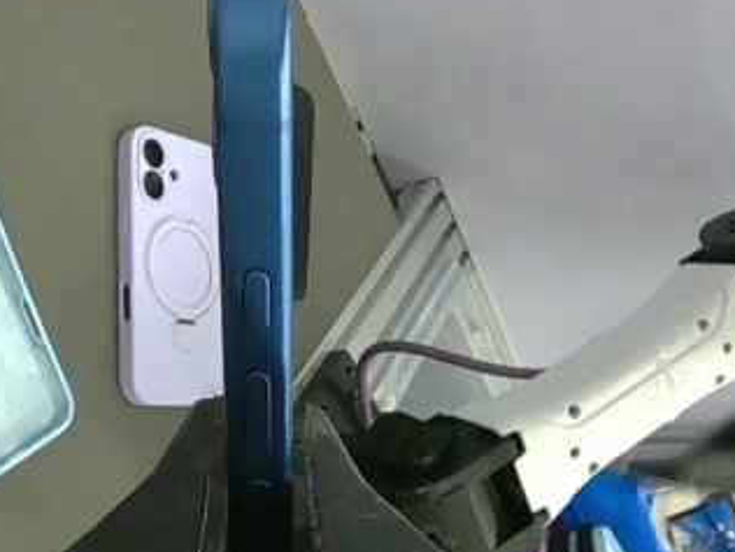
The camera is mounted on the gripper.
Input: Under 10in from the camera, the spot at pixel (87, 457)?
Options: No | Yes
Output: No
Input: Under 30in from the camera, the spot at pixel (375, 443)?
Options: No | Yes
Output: Yes
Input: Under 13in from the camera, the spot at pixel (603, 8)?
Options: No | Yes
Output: No
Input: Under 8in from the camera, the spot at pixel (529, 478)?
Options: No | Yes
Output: No
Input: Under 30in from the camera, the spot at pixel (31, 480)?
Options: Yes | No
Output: Yes
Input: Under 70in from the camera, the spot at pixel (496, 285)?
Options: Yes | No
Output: Yes
